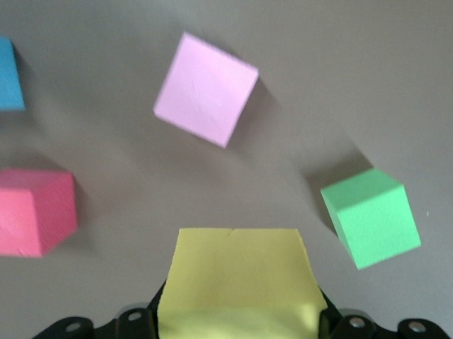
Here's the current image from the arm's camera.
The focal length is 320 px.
> Can I get the width of the cube located at (208, 85) (m)? Leave out the unit.
0.06
> Guess how far the reddish-pink block located at (38, 219) is from the lens. Give it in m. Leave out the unit.
0.27
